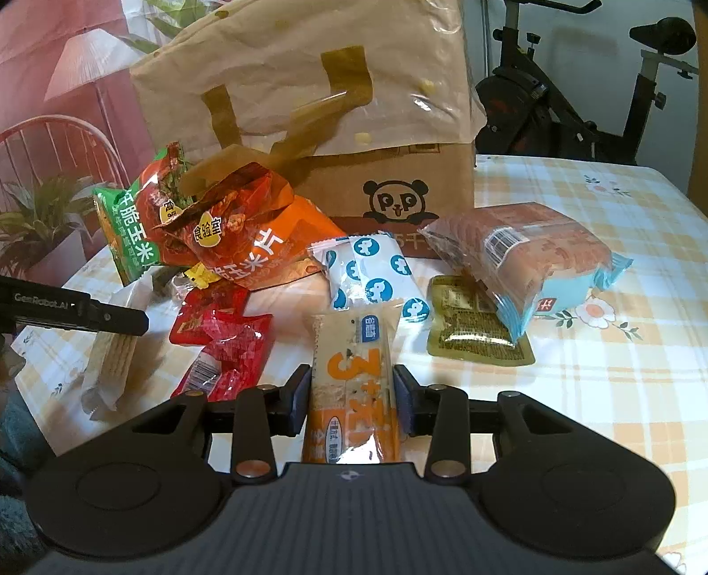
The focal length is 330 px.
Camera distance of point 231,60?

Estimated at 18.9 cm.

Out of point 317,205 and point 204,186, which one is the farther away?

That's point 317,205.

Along the viewing direction, how far away is point 267,221?

About 20.0 cm from the camera.

